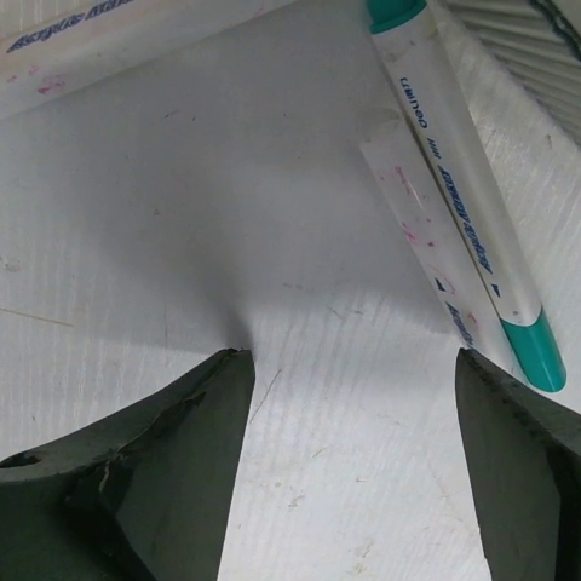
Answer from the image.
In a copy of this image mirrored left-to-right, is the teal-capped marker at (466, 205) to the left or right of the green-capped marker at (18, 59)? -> left
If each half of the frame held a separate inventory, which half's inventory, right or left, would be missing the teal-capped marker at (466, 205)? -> left
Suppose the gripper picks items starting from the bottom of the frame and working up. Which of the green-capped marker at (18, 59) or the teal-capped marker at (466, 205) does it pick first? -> the teal-capped marker
